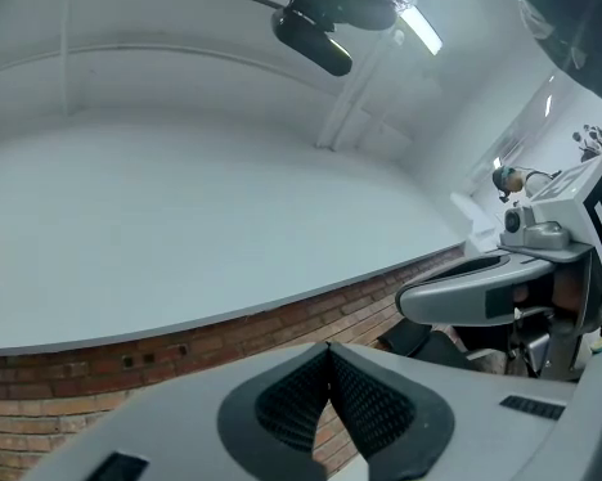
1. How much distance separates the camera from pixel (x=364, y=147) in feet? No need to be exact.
roughly 8 feet
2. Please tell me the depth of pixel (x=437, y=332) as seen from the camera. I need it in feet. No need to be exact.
roughly 3 feet
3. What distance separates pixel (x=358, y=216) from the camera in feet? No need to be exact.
roughly 4 feet
